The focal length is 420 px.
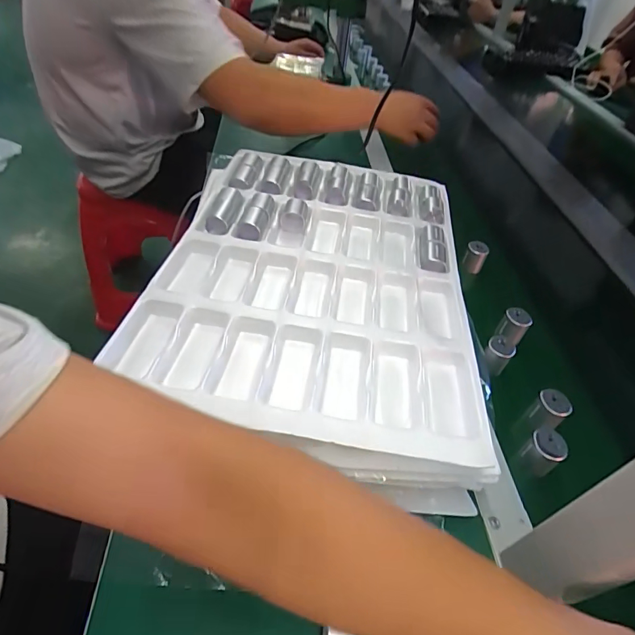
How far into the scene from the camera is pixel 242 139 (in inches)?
29.00

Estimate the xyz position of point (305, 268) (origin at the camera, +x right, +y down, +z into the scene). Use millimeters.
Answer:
(-13, -55, 474)

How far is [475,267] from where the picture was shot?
59.5 cm

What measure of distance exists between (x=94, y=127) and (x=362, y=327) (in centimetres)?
77.1

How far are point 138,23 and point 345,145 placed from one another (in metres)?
0.376

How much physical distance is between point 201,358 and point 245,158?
32.0cm

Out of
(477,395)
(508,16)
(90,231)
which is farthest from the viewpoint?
(508,16)

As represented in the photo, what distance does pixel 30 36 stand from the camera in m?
0.736

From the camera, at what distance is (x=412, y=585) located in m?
0.202

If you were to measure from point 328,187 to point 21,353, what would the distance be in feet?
1.520

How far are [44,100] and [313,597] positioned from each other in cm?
98.2

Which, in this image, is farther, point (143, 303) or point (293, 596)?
point (143, 303)

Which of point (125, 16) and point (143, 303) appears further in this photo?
point (125, 16)

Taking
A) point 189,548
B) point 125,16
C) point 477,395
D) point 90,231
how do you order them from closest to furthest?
point 189,548 → point 477,395 → point 125,16 → point 90,231

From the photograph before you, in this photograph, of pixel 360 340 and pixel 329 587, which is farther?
pixel 360 340

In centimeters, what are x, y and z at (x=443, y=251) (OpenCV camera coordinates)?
(15.0, -7.8, 49.3)

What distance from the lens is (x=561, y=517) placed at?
0.264 meters

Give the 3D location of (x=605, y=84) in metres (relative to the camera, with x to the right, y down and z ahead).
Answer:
(0.896, -0.725, 1.293)

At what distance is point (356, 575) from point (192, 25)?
28.69 inches

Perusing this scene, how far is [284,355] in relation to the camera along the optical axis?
0.397 m

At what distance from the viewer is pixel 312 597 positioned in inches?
8.18

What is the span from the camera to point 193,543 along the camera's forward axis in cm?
20.1

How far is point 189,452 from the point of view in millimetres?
197
